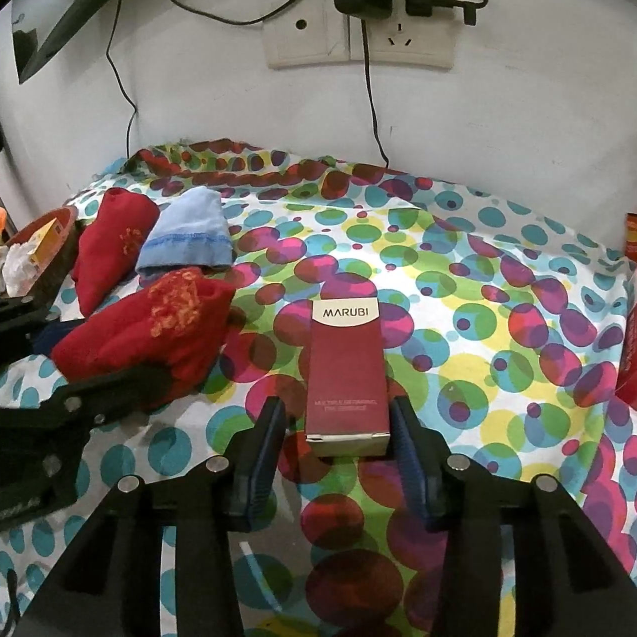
Question: Hooking the red cloth near (171, 324) and towing it rightward across the picture would take it which way, toward the centre or away from the centre?
Answer: Toward the centre

Question: Which way, right or left, should you tell someone standing behind the camera and facing the same way to turn so the red cloth near (171, 324) is straight ahead?
Answer: Left

Question: Would shoving the blue cloth near (191, 231) rightward bring it closer to the middle of the picture?
Answer: Yes

